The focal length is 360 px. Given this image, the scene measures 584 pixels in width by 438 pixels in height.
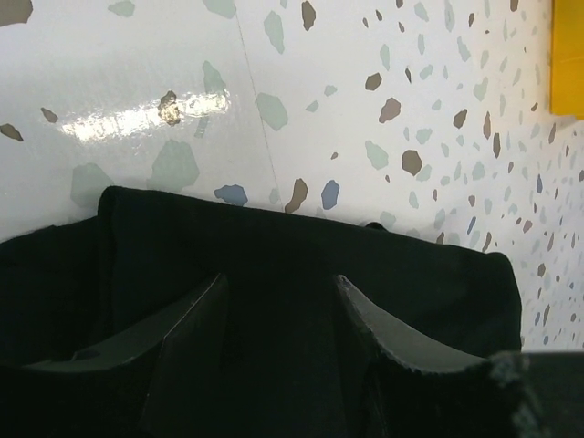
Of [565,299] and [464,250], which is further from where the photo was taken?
[565,299]

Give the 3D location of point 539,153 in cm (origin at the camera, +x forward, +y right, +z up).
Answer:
(34.2, 23.5, 6.6)

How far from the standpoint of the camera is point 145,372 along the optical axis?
2.53 inches

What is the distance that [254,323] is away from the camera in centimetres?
15.9

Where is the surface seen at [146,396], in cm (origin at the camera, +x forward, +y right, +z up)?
(6.5, -2.8, -3.2)

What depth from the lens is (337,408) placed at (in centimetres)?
19.3

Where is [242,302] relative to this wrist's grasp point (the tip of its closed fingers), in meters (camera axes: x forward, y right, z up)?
(0.006, -0.016, -0.011)

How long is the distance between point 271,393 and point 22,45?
0.165m

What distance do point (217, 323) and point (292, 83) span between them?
111 mm

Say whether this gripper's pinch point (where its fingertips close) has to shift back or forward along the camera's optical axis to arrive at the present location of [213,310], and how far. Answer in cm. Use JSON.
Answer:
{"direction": "back", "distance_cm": 3.3}

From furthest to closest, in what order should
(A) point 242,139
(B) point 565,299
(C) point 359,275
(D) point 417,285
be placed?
(B) point 565,299
(D) point 417,285
(C) point 359,275
(A) point 242,139

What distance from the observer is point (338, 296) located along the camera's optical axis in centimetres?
11.8

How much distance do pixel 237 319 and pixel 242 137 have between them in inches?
3.13

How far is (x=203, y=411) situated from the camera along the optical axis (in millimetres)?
106

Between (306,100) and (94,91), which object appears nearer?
(94,91)

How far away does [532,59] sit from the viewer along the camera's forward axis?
30.6 centimetres

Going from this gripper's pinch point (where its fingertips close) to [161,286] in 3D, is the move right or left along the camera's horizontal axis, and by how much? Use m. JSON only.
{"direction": "left", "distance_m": 0.042}

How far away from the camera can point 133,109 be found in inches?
5.03

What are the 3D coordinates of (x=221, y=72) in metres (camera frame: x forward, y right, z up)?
(0.145, -0.031, 0.061)

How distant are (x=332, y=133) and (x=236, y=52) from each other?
0.062m

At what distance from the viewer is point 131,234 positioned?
0.124 meters

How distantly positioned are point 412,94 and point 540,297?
315mm

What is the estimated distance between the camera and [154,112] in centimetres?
13.2

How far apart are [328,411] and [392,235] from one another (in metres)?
0.102

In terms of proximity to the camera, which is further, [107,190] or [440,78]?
[440,78]

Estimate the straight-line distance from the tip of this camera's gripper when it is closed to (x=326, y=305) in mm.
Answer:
44

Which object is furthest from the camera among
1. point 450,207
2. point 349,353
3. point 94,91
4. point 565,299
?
point 565,299
